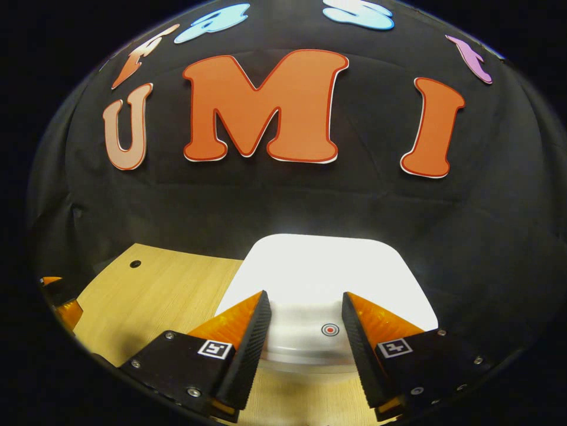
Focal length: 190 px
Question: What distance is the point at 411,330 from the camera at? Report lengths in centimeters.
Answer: 6.7

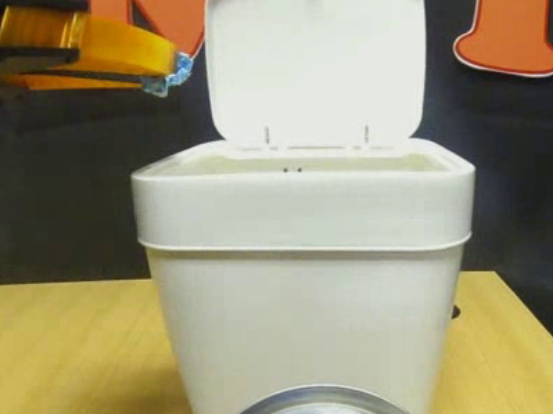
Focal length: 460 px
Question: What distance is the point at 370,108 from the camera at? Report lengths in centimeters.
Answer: 38.4

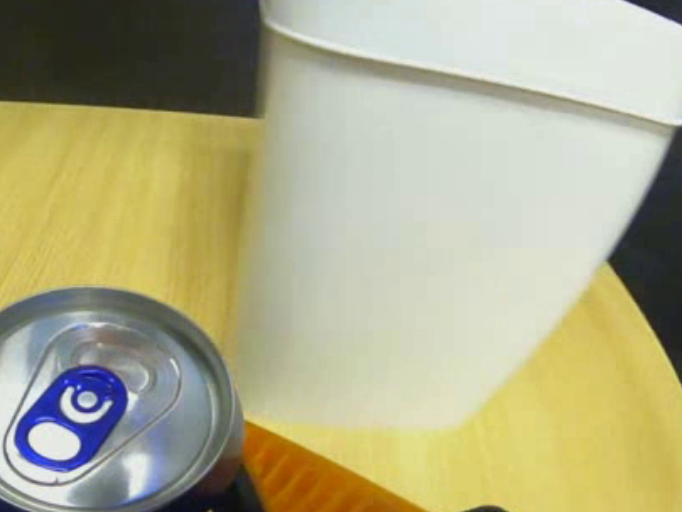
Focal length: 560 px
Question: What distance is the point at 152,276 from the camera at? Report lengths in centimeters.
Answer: 38.8

